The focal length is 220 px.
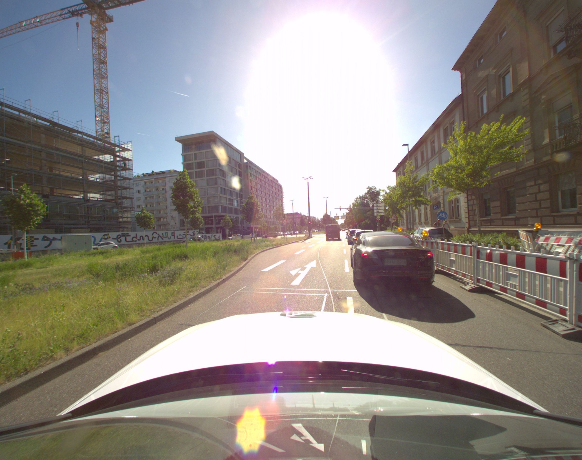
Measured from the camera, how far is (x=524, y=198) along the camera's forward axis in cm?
1290

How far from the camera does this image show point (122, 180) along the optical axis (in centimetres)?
4593

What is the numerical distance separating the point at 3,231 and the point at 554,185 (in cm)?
5553

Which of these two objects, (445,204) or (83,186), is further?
(83,186)

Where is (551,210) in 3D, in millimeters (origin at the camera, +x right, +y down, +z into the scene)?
(13206, -946, 11200)

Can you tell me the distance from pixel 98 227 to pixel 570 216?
5686 cm

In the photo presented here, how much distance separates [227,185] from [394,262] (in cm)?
7857

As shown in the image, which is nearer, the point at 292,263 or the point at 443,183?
the point at 292,263

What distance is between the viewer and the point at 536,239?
907cm

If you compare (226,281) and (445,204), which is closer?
(226,281)

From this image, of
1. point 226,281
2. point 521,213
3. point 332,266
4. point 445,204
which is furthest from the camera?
point 445,204

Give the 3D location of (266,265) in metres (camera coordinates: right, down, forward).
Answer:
(-1.26, 1.61, 9.70)

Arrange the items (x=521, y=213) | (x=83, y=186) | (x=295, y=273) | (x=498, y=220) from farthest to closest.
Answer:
(x=83, y=186), (x=498, y=220), (x=521, y=213), (x=295, y=273)

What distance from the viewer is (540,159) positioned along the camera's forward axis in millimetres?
11745

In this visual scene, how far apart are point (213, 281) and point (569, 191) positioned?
18254mm

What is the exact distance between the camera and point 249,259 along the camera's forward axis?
11041 millimetres

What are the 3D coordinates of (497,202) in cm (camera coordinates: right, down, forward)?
(1408, -183, 1513)

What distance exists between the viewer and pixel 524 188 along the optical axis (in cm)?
1285

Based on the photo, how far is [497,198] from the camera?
1512 cm

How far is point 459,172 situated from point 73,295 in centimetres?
1586

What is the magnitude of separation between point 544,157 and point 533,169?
2.49 feet

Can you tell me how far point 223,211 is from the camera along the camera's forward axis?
74.4 metres

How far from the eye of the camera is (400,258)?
5030 mm
